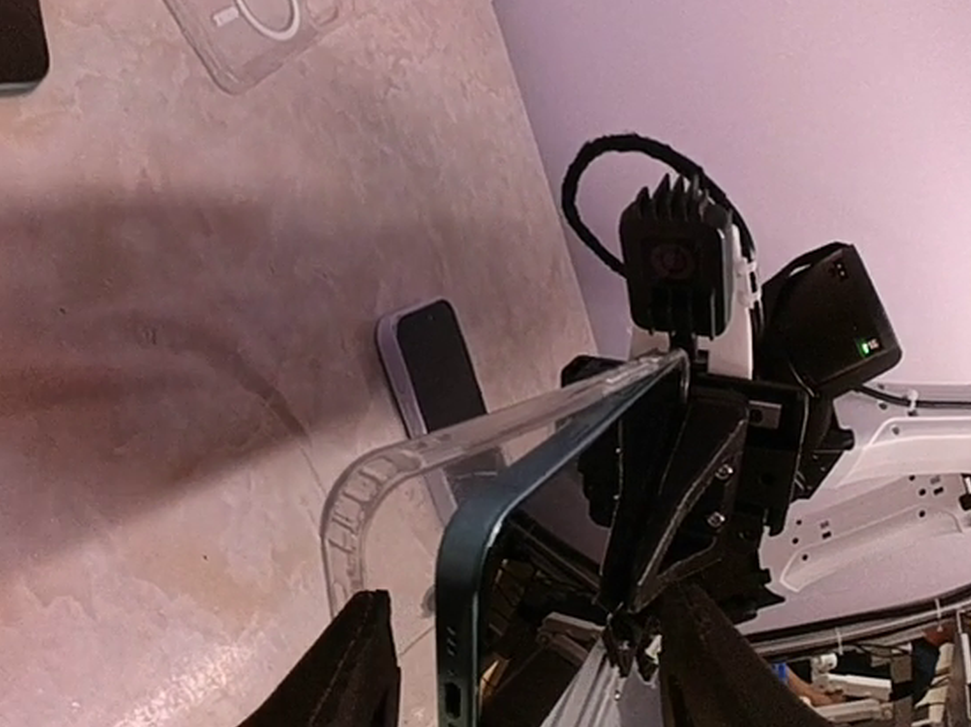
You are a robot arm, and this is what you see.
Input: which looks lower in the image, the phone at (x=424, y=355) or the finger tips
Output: the finger tips
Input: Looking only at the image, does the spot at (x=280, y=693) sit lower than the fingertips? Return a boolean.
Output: true
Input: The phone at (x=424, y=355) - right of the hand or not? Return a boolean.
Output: false
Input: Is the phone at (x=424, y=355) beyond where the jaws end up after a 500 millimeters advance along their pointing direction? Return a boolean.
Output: false
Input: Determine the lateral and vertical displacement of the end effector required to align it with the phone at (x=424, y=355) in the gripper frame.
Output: 51 millimeters left, then 84 millimeters down
